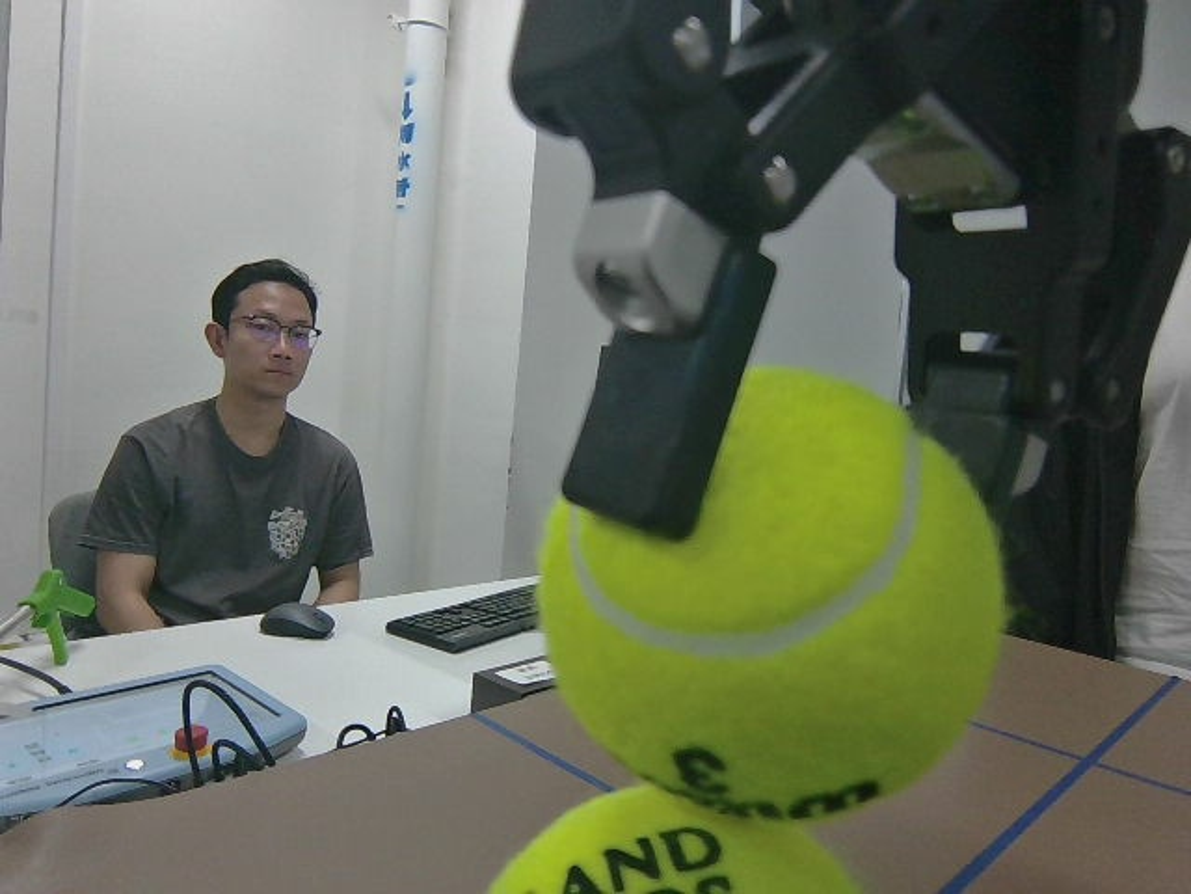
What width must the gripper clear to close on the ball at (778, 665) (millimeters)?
approximately 64 millimeters
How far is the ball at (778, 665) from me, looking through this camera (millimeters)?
approximately 105 millimeters
